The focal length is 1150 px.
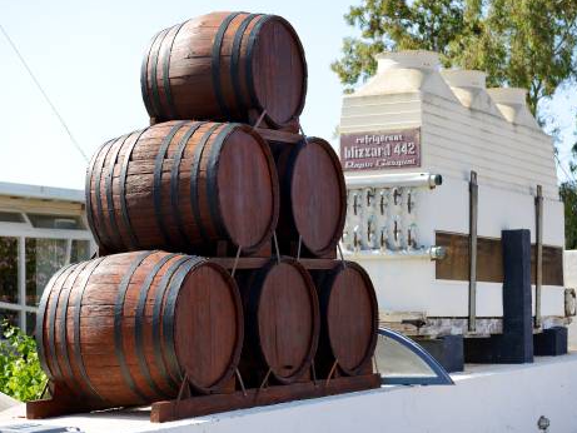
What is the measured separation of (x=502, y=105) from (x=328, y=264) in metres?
6.05

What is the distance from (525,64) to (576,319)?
16764 mm

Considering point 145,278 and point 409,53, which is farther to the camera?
point 409,53

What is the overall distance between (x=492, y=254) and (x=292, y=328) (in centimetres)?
504

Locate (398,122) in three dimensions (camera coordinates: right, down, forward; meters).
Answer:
(1.09, -0.93, 11.30)

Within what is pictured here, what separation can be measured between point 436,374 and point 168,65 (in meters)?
3.31

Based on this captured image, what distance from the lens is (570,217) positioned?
110ft

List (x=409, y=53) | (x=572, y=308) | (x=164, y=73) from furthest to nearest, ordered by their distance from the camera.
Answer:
(x=572, y=308), (x=409, y=53), (x=164, y=73)

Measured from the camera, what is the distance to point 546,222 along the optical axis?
1385cm

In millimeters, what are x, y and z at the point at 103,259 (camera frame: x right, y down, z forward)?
(-1152, 269, 7157)

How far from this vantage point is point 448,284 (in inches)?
450

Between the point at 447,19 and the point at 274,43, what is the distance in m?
24.4

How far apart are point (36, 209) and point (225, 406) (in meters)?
8.80

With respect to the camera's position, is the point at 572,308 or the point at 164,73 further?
the point at 572,308

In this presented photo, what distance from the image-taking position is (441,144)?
1150 centimetres

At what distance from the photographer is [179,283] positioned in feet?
22.0

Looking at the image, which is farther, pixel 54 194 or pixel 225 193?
pixel 54 194

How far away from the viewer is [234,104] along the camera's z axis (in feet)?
26.2

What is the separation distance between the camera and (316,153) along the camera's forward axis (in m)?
8.48

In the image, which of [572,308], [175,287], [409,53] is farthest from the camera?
[572,308]

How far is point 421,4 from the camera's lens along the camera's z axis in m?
31.8

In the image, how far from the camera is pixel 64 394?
728 centimetres

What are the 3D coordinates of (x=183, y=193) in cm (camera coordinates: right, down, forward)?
(-66, -15, 724)
